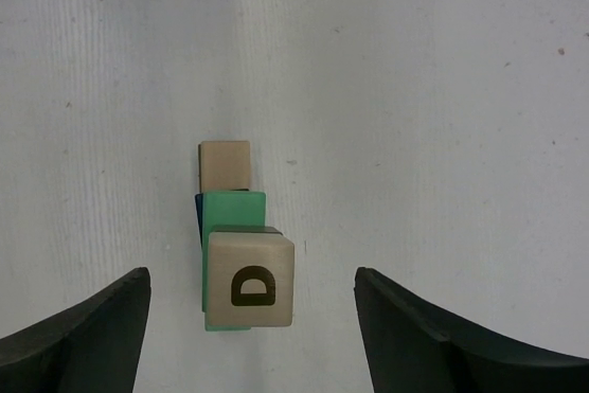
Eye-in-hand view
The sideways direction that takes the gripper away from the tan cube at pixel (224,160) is right.
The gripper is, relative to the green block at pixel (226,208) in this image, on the right.
